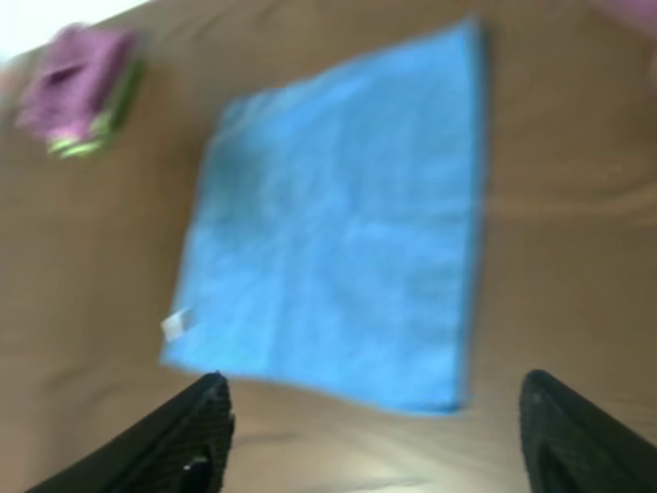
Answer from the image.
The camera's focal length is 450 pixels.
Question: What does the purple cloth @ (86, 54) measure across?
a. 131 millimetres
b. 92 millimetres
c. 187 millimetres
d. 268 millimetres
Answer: b

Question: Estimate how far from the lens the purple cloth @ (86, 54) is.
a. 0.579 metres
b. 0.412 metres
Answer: a

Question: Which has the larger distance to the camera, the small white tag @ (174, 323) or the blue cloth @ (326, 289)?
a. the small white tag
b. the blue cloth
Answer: a

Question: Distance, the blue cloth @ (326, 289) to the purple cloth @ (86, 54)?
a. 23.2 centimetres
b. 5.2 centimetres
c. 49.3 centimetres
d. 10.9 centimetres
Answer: c

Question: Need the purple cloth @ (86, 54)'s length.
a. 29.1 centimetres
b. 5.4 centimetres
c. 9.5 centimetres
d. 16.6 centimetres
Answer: d

